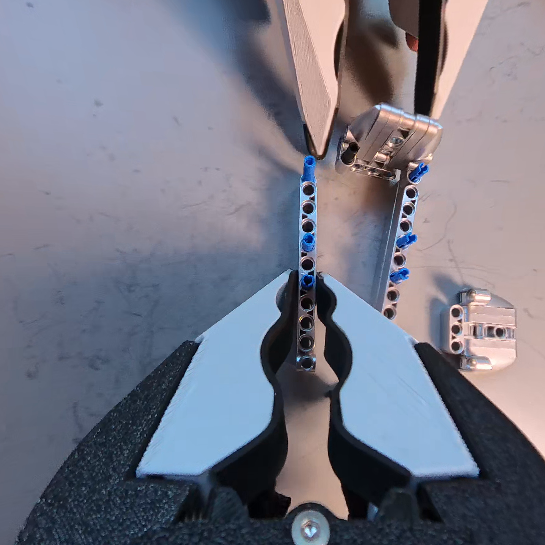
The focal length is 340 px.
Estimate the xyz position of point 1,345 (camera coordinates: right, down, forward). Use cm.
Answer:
(-10.1, 2.9, 13.8)

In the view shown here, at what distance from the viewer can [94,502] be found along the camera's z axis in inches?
2.30

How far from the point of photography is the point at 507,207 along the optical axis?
0.17 m

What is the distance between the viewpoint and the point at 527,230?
6.83 inches

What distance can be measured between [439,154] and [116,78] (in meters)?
0.15

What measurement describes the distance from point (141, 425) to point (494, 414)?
3.03 inches

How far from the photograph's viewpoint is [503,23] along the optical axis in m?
0.20

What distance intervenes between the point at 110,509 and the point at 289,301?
2.98 inches

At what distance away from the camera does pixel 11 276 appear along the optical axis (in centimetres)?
14.4

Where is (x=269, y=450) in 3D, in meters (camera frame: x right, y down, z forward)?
(0.000, 0.037, 0.066)

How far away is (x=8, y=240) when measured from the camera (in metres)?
0.15

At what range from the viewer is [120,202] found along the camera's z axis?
15.5 cm

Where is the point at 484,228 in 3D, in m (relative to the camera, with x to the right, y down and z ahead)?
(0.112, -0.022, 0.171)

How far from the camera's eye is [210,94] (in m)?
0.17

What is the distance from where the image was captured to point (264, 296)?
0.12 meters

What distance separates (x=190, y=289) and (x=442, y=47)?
0.14 metres
